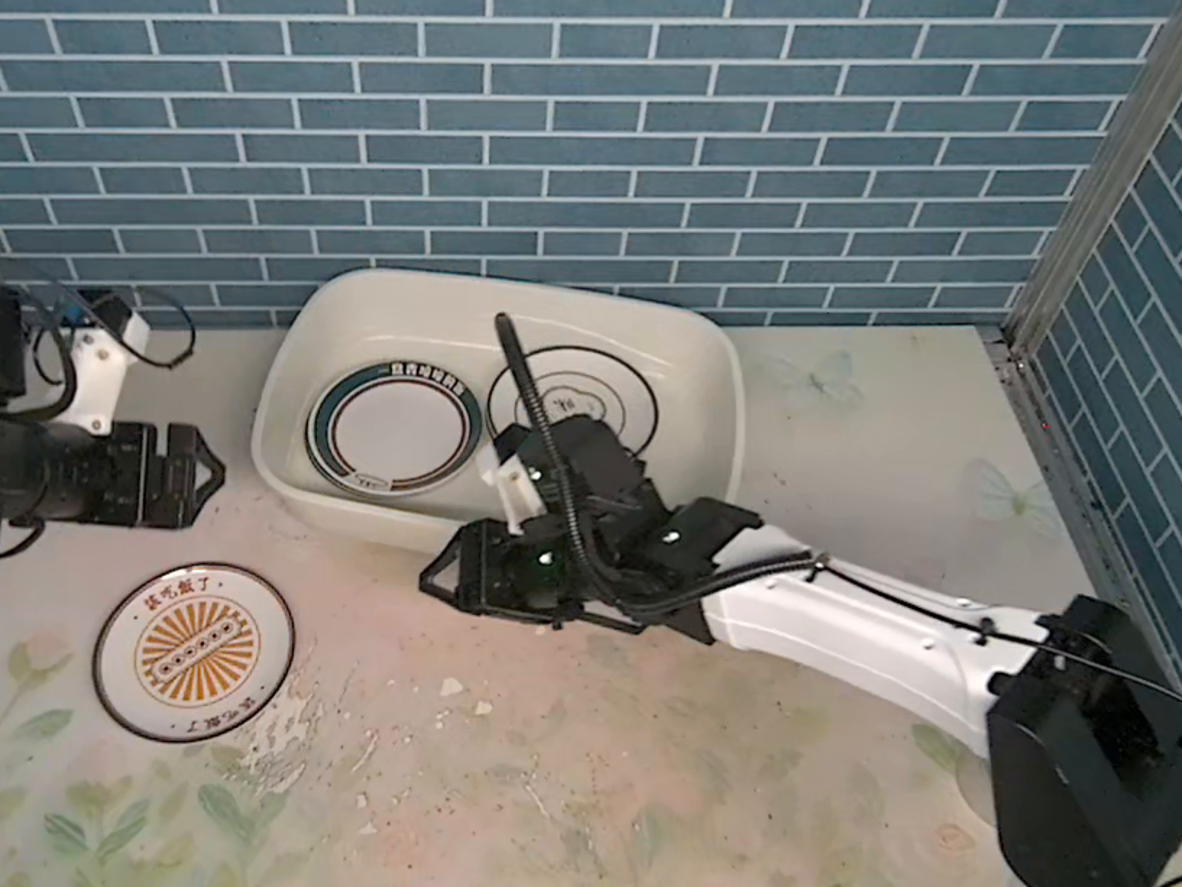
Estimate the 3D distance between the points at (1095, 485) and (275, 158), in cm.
94.1
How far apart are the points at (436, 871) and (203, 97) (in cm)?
73.8
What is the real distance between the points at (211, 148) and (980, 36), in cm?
74.7
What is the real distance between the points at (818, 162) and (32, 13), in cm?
77.3
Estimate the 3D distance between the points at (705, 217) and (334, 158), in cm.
39.9
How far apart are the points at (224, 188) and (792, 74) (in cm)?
58.0
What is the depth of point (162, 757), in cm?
91.0
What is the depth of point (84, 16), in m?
0.97
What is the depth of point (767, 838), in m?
0.88
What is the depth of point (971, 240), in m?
1.18
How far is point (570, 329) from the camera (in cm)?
116.9
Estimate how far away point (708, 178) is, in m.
1.11
